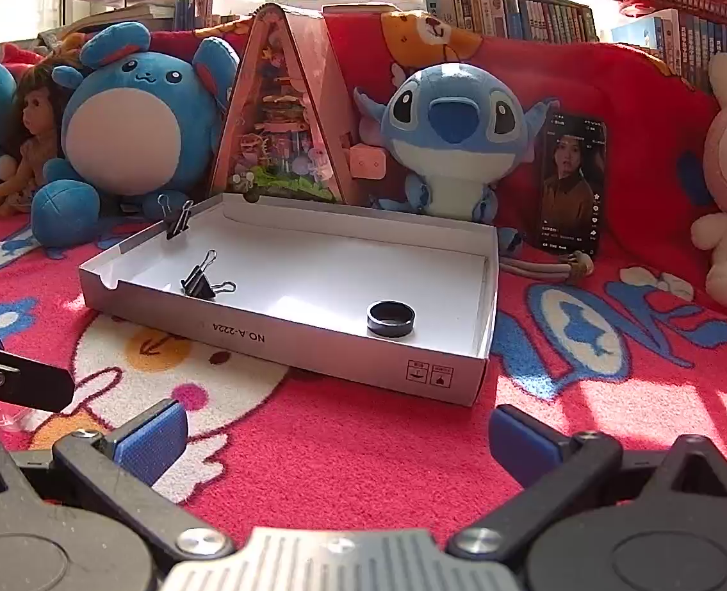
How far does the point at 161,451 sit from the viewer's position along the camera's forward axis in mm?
106

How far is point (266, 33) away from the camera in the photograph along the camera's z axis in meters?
0.427

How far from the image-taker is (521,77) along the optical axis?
487mm

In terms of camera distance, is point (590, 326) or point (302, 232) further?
point (302, 232)

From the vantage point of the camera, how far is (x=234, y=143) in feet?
1.615

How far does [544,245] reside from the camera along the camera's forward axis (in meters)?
0.494

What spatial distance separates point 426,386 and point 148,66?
460 millimetres

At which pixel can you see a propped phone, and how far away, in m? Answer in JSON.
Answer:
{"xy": [572, 183], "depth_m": 0.482}

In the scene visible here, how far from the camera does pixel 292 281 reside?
15.36 inches

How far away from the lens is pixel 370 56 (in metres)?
0.516

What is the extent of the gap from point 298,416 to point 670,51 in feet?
1.857

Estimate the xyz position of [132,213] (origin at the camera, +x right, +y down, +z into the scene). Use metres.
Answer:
(-0.278, -0.099, 0.524)

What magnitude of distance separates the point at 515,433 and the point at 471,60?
0.499 metres

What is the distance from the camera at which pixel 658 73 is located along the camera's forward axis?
0.418 m

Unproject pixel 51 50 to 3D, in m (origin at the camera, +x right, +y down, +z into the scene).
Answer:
(-0.543, -0.431, 0.624)

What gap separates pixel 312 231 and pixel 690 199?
0.441 meters

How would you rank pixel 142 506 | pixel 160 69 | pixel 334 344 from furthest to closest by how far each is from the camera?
pixel 160 69 > pixel 334 344 > pixel 142 506

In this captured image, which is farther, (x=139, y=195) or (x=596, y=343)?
(x=139, y=195)
